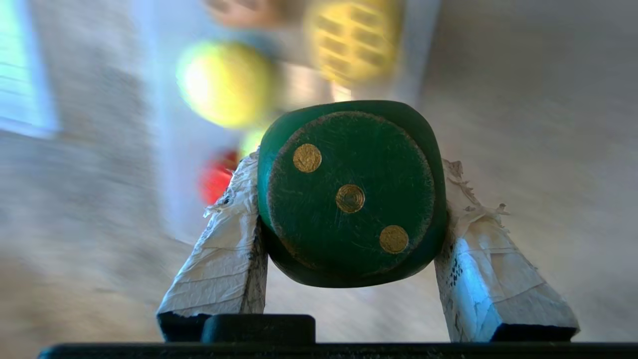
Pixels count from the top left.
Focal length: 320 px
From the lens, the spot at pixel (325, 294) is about 14.3 inches away.
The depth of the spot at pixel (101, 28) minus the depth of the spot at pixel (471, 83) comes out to 3.8 inches.
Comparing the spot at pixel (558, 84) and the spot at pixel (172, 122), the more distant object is the spot at pixel (172, 122).
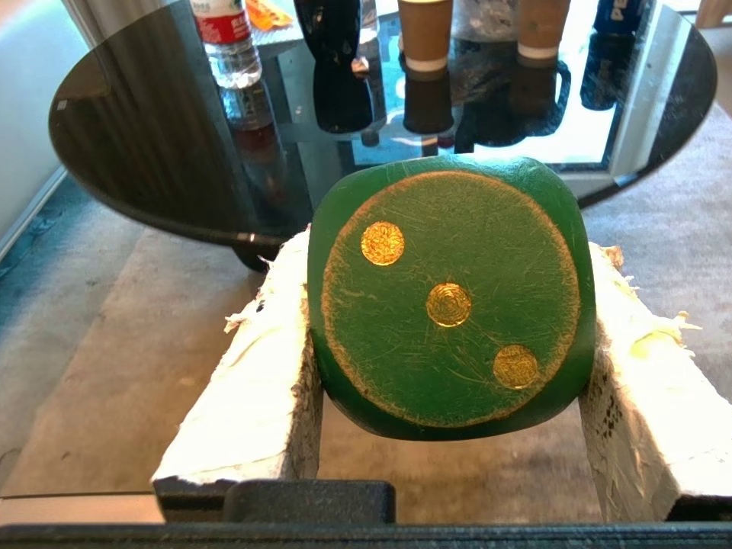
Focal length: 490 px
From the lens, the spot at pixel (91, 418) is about 33.4 inches away.
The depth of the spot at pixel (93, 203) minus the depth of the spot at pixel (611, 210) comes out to 8.7 inches.
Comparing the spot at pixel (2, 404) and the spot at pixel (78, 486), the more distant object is the spot at pixel (2, 404).
